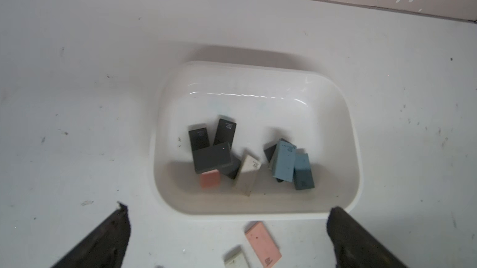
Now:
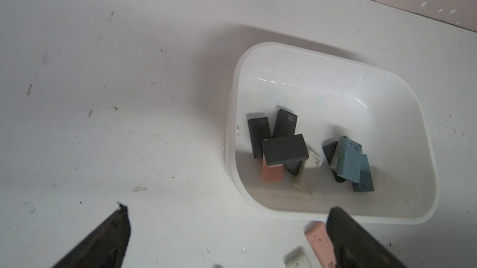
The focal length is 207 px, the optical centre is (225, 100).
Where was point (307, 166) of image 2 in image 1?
[244, 170]
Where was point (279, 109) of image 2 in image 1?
[219, 118]
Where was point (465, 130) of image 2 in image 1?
[421, 119]
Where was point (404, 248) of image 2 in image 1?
hidden
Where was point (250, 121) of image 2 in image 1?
[190, 132]
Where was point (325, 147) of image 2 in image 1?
[266, 149]
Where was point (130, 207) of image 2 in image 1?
[78, 220]
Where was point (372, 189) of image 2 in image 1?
[312, 186]
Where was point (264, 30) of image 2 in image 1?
[207, 45]
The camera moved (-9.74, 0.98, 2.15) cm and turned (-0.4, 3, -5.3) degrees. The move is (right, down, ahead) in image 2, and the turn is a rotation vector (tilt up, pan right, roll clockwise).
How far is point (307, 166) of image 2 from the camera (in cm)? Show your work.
Same point in image 1: (244, 170)
Lens distortion: small
Without the rotation = (244, 170) rotated by (0.4, -3, 5.3) degrees = (227, 169)
Disparity in x = 227 - 307 = -80 px
Pixels from centre = 227 - 225 = 2 px
Depth = (focal length * move right - pixels from centre * move ahead) / disparity = (207 * (-9.74) - 2 * 2.15) / (-80) = (-2016.18 - 4.3) / (-80) = -2020.48 / (-80) = 25.3 cm
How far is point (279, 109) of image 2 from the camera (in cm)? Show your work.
Same point in image 1: (219, 118)
Lens distortion: small
Without the rotation = (219, 118) rotated by (0.4, -3, 5.3) degrees = (207, 115)
Disparity in x = 207 - 279 = -72 px
Pixels from centre = 207 - 225 = -18 px
Depth = (focal length * move right - pixels from centre * move ahead) / disparity = (207 * (-9.74) - (-18) * 2.15) / (-72) = (-2016.18 - (-38.7)) / (-72) = -1977.48 / (-72) = 27.5 cm
